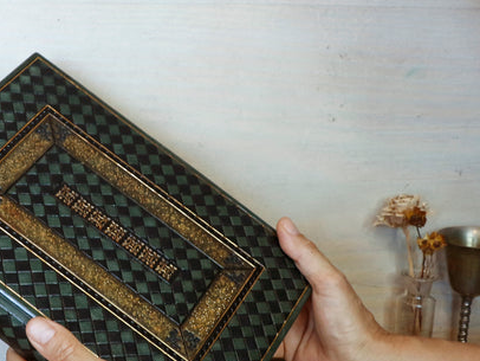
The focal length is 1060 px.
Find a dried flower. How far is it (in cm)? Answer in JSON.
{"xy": [415, 219], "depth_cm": 79.8}
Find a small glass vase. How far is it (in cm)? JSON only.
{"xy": [415, 307], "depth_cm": 82.0}
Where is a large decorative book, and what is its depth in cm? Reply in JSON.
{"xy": [93, 246], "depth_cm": 68.1}
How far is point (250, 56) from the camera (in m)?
0.790
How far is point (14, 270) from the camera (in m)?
0.657
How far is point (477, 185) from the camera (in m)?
0.825
